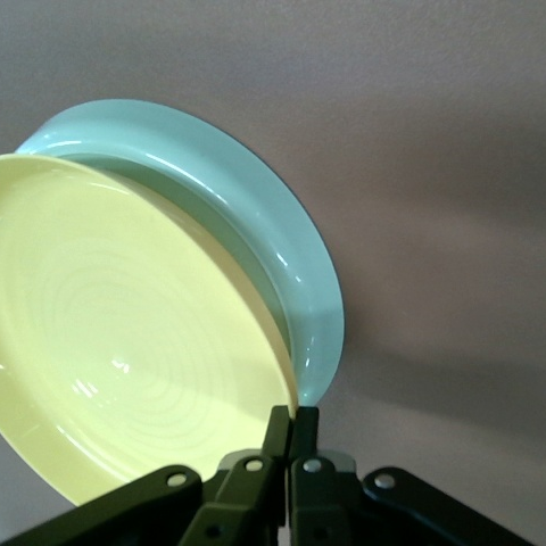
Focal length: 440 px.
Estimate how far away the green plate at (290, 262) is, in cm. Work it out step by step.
Real size ≈ 14.5 cm
Opposite edges: (82, 105), (343, 337)
Apparent size = √((343 − 82)² + (337 − 105)²) = 349 px
Distance from the camera = focal length × real size / apparent size = 440 × 14.5 / 349 = 18.3 cm
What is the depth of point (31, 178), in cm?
16.6
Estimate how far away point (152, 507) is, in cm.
10.0
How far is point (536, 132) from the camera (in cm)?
14.0
